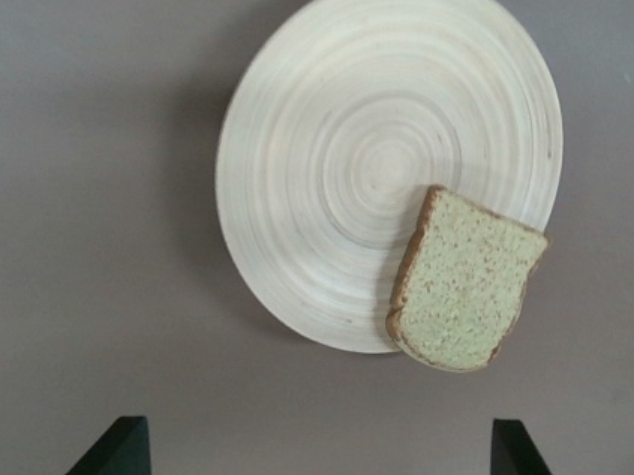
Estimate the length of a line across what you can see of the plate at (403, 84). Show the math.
Actual size ≈ 29.6 cm
Opposite edges: (238, 270), (525, 33)
Size in the image = √((525 − 238)² + (270 − 33)²) = 372 px
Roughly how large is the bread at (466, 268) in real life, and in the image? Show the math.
Actual size ≈ 13.8 cm
Opposite edges: (427, 362), (490, 212)
Size in the image = √((490 − 427)² + (362 − 212)²) = 163 px
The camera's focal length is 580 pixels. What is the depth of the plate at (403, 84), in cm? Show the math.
Distance = focal length × actual size / size in the image = 580 × 29.6 / 372 = 46.2 cm
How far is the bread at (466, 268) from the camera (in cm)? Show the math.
Distance = focal length × actual size / size in the image = 580 × 13.8 / 163 = 49.1 cm
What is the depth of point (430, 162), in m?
0.496
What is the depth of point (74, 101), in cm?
37.8
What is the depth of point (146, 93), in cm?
39.6
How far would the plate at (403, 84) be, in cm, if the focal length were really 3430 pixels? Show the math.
Distance = focal length × actual size / size in the image = 3430 × 29.6 / 372 = 272.9 cm
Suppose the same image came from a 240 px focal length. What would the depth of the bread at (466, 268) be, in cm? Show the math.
Distance = focal length × actual size / size in the image = 240 × 13.8 / 163 = 20.3 cm
